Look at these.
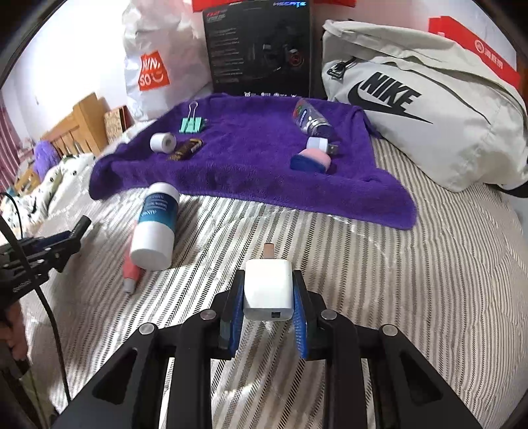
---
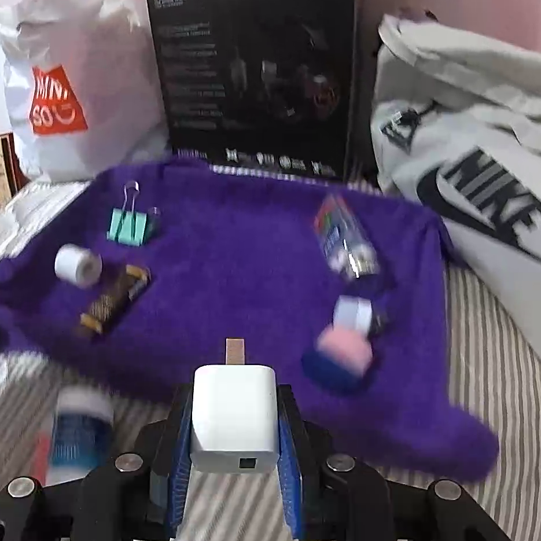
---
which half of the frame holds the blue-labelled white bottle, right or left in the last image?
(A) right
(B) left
B
